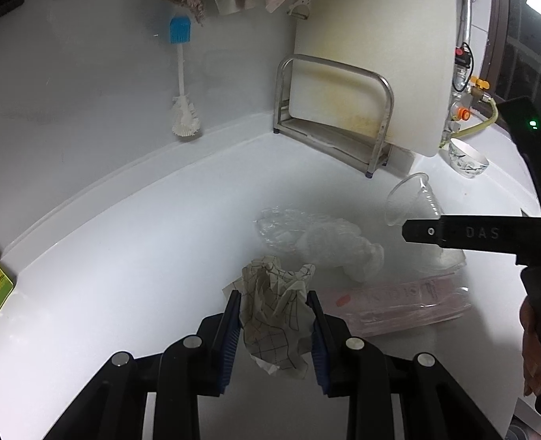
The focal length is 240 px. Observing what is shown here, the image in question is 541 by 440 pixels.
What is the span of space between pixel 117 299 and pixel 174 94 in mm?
272

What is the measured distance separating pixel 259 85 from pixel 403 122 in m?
0.253

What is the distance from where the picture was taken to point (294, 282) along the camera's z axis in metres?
0.118

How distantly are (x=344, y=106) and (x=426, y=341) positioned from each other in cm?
34.8

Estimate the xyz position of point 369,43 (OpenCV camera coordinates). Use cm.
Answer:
(14.5, -26.9, 27.0)

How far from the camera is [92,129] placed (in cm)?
22.7

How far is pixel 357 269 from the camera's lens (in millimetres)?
218

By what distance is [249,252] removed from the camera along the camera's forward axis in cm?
25.1

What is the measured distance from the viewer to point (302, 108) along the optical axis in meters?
0.407

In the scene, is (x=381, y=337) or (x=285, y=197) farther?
(x=285, y=197)

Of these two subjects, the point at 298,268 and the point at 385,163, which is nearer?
the point at 298,268

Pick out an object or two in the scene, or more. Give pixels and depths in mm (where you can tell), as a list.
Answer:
- clear crumpled plastic bag (313, 240)
- flat pink packet (396, 303): 206 mm
- bottle brush (183, 102): 297 mm
- white cutting board (376, 51): 269 mm
- steel rack (333, 114): 370 mm
- white counter (116, 272): 219 mm

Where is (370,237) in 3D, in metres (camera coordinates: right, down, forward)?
(0.121, 0.020, 0.276)

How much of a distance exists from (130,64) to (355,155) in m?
0.363

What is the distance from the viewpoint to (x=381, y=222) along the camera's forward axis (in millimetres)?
297

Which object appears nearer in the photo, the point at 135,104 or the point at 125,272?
the point at 125,272

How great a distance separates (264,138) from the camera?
0.452m

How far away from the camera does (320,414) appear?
13.8 cm
